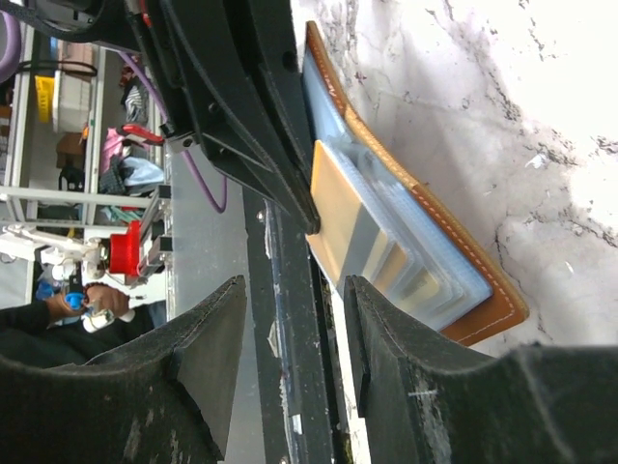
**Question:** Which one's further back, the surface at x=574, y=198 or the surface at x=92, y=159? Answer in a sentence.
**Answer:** The surface at x=92, y=159 is the farther one.

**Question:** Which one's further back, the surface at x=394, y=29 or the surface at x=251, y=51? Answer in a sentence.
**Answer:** The surface at x=394, y=29 is the farther one.

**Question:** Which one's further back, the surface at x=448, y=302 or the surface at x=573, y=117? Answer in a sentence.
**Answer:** The surface at x=573, y=117 is the farther one.

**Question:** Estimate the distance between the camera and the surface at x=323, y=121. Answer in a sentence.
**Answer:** It's 171 mm away.

